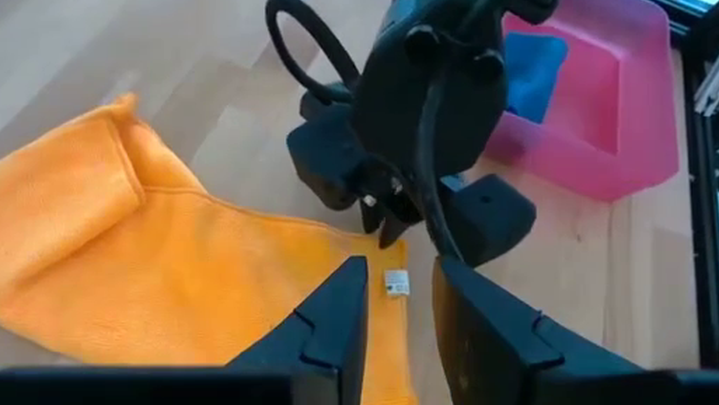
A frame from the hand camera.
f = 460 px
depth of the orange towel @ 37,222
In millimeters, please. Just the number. 325
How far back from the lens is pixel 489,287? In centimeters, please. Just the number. 8.7
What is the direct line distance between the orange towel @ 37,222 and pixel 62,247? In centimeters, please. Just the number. 3.1
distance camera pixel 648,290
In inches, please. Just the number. 16.4
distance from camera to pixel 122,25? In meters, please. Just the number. 0.429
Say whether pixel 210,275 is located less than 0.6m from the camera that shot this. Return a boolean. true
